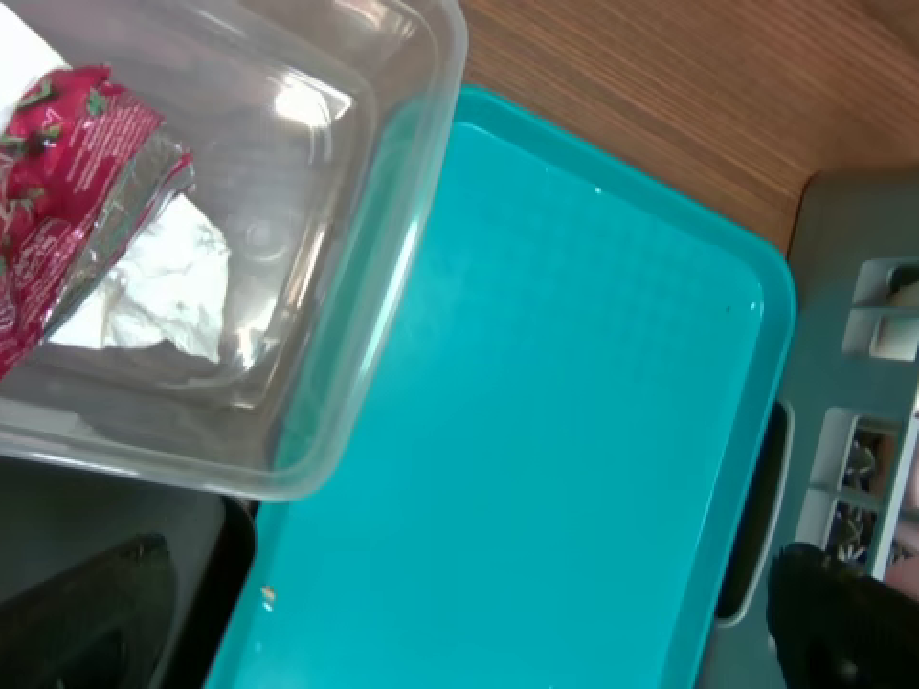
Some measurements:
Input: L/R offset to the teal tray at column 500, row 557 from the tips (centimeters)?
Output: Maybe 1.4 centimeters right.
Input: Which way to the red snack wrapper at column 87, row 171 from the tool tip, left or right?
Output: Pretty sure it's left.
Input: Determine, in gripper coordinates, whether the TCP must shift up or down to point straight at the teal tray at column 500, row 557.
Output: It's down in the gripper's frame.
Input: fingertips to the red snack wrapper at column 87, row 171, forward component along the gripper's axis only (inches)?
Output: Roughly 5.7 inches ahead of the tips.
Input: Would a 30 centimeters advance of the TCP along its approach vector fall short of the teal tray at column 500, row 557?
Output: No
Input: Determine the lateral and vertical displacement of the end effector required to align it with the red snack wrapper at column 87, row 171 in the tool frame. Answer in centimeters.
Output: Go 13.3 centimeters left and 3.3 centimeters up.
